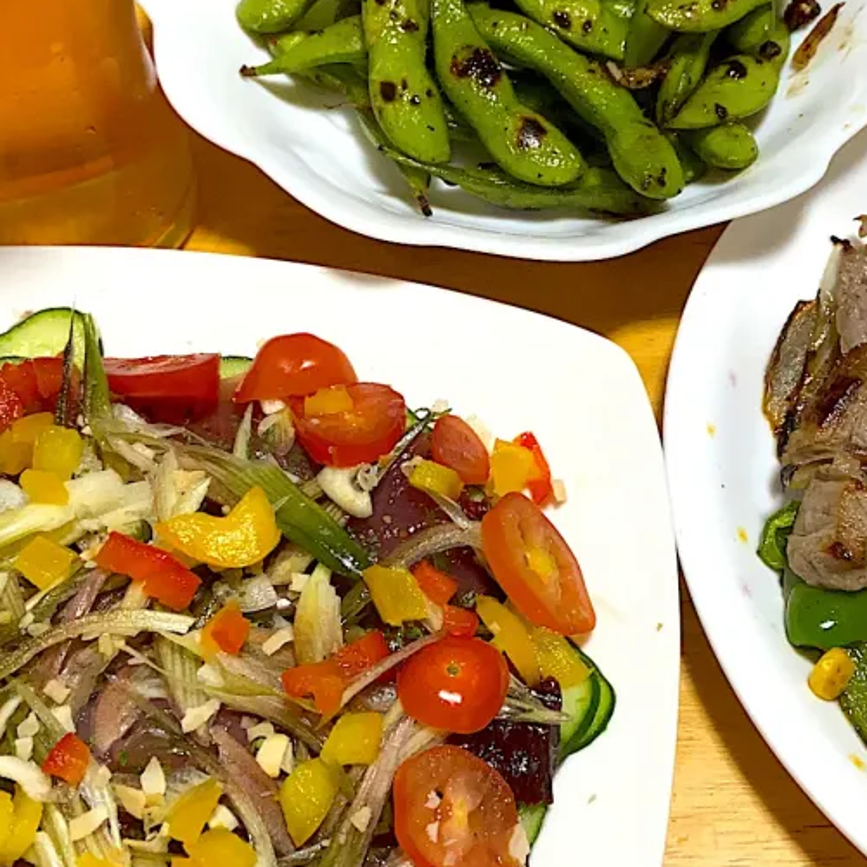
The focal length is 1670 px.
Operator: How far back is the edamame pod with char marks at (405, 47) relative to the diced red bell pepper at (149, 570), as seen by the camera?
Robot: About 2.5in.
Operator: point (461, 32) vs the diced yellow bell pepper at (225, 533), which is further away
Robot: Point (461, 32).
Operator: please estimate depth for point (52, 634)
Robot: About 13.6in.
Operator: How far is point (161, 504) from where the picture was taken?
Robot: About 14.2in.
Operator: How far away from the viewer does point (353, 355) sit?
Robot: About 15.7in.
